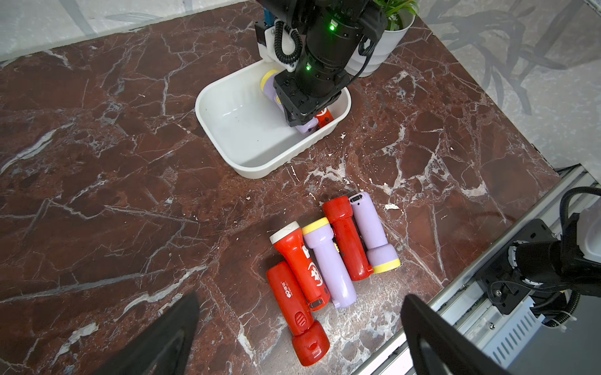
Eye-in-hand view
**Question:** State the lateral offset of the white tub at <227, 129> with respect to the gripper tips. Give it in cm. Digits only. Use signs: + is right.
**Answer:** -13.1

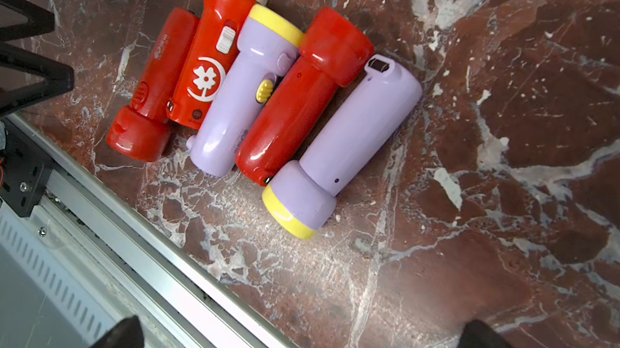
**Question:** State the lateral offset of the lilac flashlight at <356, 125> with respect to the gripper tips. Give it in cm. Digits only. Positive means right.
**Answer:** 3.5

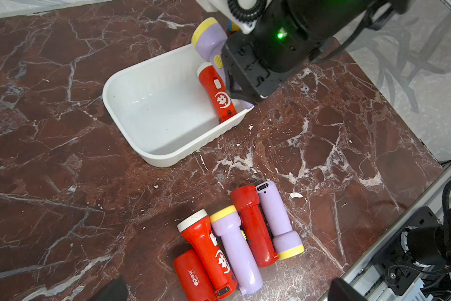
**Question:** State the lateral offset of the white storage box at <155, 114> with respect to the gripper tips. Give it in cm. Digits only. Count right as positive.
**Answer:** -13.3

